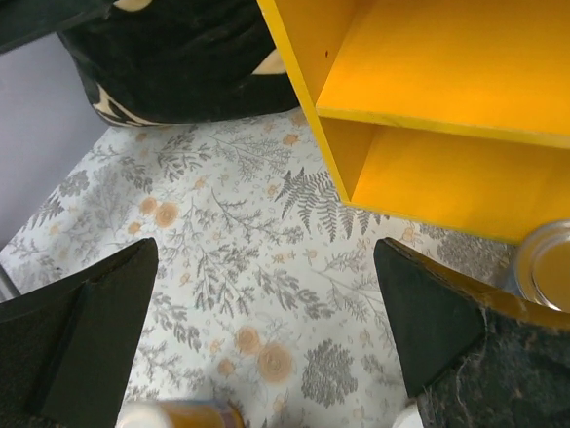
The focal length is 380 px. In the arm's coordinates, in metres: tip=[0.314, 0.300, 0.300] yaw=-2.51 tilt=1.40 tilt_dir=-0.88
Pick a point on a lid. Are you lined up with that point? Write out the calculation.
Lid: at (545, 264)
Spot straight below the gripper: (368, 349)
Offset right in the image ≈ 0.145 m
Offset up in the image ≈ 0.035 m
Image right, in the arm's axes = (cos(yaw), sin(yaw)) = (cos(-2.51), sin(-2.51)) = (-0.807, -0.590)
Image up, in the arm's axes = (-sin(yaw), cos(yaw)) = (0.590, -0.807)
Move = offset right × image right + offset up × image up = 0.145 × (-0.807, -0.590) + 0.035 × (0.590, -0.807) = (-0.096, -0.114) m
Target = tip + move = (0.314, 0.300) + (-0.096, -0.114) = (0.218, 0.186) m
Distance to move = √((-0.096)² + (-0.114)²) = 0.149 m
Lined up (within 0.02 m)? 0.149 ≥ 0.02, so no
